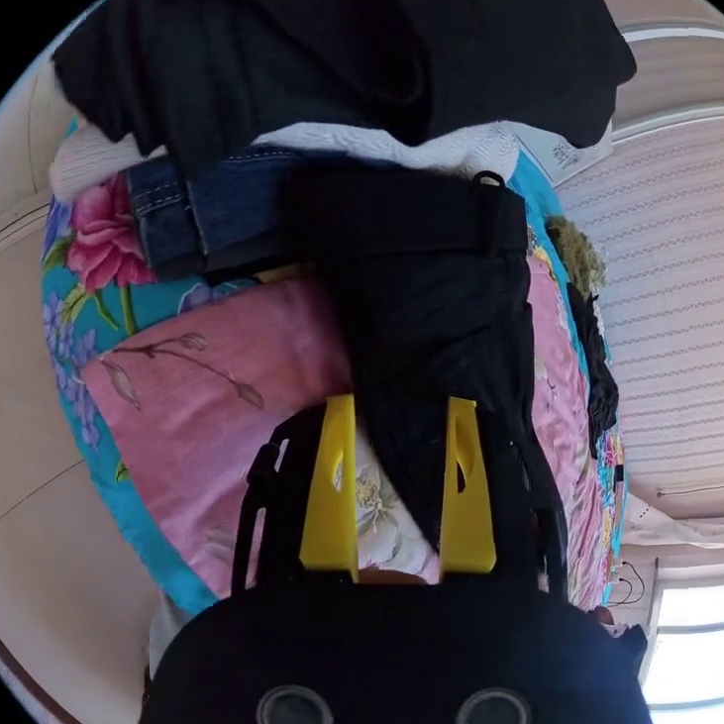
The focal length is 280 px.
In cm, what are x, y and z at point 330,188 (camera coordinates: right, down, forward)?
(-2.0, -9.3, 13.6)

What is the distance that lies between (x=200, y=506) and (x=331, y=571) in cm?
10.6

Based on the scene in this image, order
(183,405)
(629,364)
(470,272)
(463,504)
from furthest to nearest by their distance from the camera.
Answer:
(629,364)
(470,272)
(183,405)
(463,504)

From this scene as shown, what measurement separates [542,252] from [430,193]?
0.716 m

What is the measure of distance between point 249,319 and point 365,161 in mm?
108

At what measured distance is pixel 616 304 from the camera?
1281mm

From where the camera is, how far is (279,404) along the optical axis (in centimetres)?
15.4

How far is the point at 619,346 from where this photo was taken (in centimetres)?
133.1

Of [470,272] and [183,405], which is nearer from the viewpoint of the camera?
[183,405]

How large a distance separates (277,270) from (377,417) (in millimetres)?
116

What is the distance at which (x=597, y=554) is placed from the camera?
1.769 feet

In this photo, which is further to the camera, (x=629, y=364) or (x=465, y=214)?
(x=629, y=364)

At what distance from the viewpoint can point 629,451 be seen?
4.543 ft

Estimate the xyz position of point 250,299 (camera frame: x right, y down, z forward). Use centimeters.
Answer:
(-6.6, -3.7, 15.9)

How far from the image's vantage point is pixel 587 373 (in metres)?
0.708

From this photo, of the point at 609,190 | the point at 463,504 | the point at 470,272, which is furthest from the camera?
the point at 609,190

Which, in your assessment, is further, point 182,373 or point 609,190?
point 609,190

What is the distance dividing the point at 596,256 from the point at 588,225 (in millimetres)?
639

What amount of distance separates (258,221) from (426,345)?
11.8cm

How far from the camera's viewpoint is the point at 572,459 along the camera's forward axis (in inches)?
18.05

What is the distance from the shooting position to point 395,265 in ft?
0.481

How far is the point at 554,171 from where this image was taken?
1.111 m

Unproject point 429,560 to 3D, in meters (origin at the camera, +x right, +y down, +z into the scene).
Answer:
(0.050, 0.159, 0.183)
